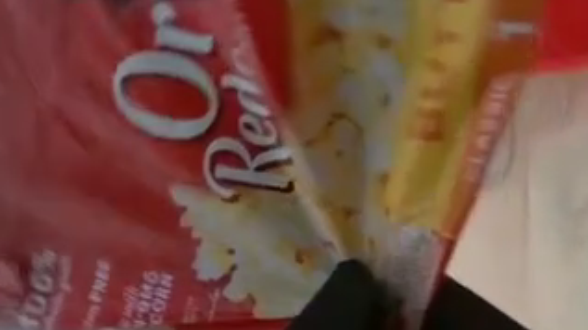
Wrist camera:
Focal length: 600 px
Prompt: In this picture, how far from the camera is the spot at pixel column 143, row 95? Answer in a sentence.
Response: I'd estimate 117 mm.

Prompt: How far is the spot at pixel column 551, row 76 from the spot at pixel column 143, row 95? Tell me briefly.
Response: roughly 249 mm

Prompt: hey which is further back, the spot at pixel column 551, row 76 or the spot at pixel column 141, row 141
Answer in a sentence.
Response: The spot at pixel column 551, row 76 is further away.

